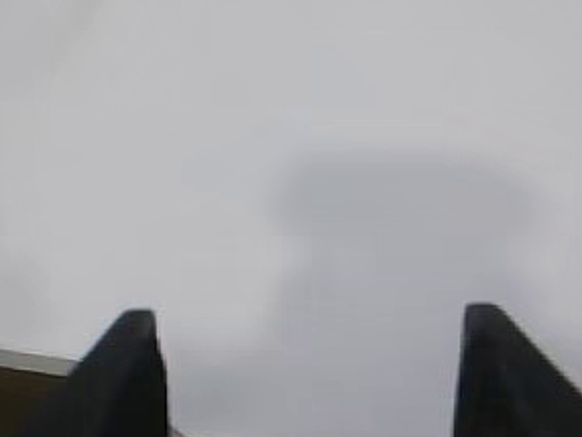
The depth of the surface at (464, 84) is 421 mm.
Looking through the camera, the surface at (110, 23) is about 436 mm away.
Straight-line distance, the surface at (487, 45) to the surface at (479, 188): 75 mm.
